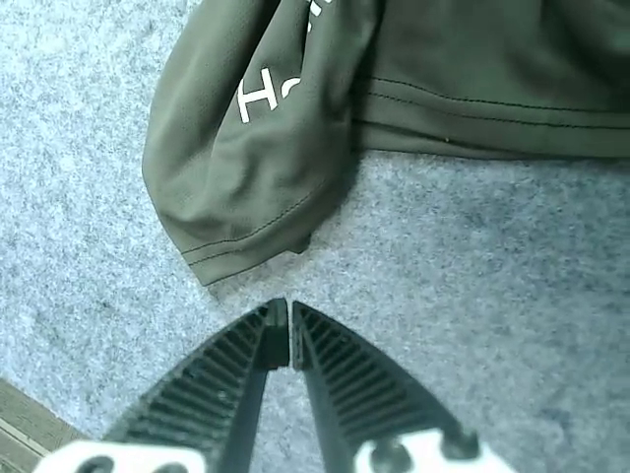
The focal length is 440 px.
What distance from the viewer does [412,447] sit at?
0.245 ft

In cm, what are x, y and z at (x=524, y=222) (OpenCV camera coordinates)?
(8.8, -0.6, 18.7)

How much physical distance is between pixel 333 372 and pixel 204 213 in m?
0.113

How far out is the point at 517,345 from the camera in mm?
192

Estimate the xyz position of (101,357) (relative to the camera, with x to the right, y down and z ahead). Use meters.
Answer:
(-0.118, 0.066, 0.248)

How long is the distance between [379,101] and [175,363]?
167 mm

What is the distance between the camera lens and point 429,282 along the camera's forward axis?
199mm

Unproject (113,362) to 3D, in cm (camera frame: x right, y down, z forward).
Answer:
(-11.0, 6.9, 24.7)

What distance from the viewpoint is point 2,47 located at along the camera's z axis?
0.245 metres

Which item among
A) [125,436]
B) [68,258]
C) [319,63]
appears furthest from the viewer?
[68,258]

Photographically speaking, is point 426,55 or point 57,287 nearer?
point 426,55

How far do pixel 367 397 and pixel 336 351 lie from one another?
1.9 centimetres

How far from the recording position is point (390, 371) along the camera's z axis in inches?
3.94

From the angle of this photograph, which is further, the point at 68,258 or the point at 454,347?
the point at 68,258

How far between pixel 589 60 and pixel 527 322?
105mm

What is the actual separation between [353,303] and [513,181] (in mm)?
87

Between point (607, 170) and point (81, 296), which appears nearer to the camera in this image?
point (607, 170)

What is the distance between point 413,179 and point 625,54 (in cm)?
8.5

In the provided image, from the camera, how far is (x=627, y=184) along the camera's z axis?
0.176 meters

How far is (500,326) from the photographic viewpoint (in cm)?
19.3

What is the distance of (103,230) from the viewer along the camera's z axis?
0.240m

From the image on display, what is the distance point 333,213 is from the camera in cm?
20.7

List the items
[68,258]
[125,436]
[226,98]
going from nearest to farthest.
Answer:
1. [125,436]
2. [226,98]
3. [68,258]
